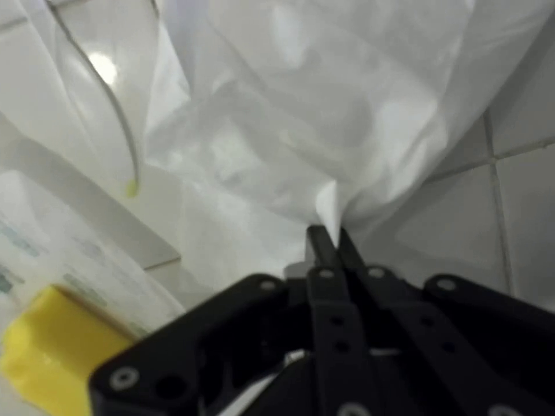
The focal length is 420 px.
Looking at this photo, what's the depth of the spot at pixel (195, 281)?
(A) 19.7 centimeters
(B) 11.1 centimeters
(A) 19.7 centimeters
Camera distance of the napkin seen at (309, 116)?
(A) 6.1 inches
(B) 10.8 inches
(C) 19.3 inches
(A) 6.1 inches
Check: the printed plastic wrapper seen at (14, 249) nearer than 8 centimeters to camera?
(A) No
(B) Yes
(A) No
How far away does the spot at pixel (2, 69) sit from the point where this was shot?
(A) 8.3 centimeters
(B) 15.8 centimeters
(B) 15.8 centimeters
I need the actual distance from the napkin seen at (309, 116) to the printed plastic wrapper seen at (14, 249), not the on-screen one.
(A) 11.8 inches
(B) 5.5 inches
(B) 5.5 inches
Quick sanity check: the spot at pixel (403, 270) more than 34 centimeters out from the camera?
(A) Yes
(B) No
(B) No
